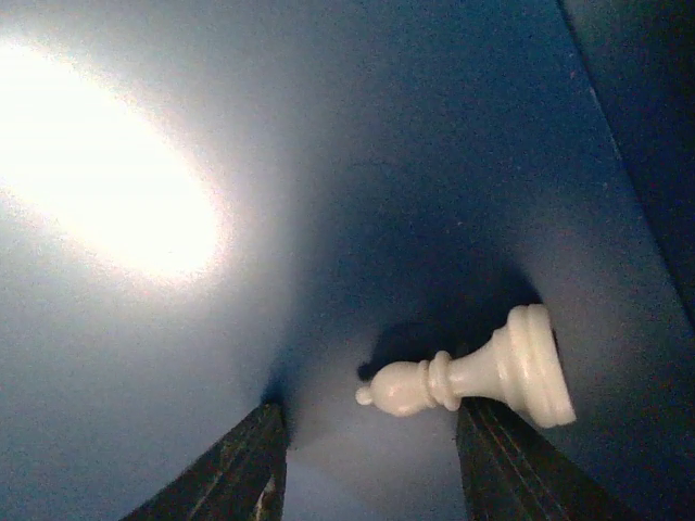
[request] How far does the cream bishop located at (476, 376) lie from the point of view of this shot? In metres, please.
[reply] The distance between the lens and the cream bishop located at (476, 376) is 0.080 m.
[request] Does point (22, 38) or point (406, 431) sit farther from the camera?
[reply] Measured from the camera, the farther of point (22, 38) and point (406, 431) is point (406, 431).
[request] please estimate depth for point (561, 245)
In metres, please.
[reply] The camera sees point (561, 245) at a depth of 0.078 m.
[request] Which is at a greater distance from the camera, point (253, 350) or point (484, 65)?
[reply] Of point (253, 350) and point (484, 65), the more distant from the viewpoint is point (253, 350).
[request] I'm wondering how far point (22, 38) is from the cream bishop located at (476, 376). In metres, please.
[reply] A straight line from the cream bishop located at (476, 376) to point (22, 38) would be 0.088 m long.
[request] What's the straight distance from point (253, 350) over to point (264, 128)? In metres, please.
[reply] From point (253, 350) to point (264, 128) it is 0.041 m.
